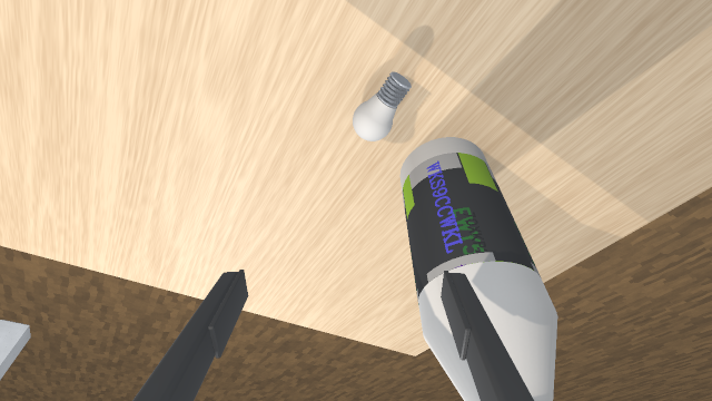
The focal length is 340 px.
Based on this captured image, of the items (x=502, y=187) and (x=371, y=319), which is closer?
(x=502, y=187)

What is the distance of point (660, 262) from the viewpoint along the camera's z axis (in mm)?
1527

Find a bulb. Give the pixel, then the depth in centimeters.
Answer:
[381, 109], 16.0 centimeters

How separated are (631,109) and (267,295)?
0.289 meters

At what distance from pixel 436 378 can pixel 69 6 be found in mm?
2829

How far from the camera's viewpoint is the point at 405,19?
0.148 meters

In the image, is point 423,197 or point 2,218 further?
point 2,218

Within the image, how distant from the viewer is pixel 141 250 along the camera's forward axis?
259 mm

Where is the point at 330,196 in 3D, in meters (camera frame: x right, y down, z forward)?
(-0.016, -0.003, 0.221)

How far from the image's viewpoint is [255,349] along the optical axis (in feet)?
7.084

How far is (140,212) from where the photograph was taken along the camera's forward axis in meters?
0.231

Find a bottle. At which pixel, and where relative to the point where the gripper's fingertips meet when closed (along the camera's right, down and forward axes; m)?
(482, 248), offset (0.053, -0.007, 0.028)

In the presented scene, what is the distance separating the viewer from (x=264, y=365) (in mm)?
2345

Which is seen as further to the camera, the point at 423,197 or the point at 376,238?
the point at 376,238

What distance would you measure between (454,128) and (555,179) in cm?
7.9

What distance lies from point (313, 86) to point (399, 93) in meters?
0.044

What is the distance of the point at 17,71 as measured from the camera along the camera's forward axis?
0.164 meters

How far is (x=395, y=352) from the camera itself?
2.193 metres

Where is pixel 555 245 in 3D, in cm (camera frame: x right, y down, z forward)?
(15.0, 3.4, 25.5)
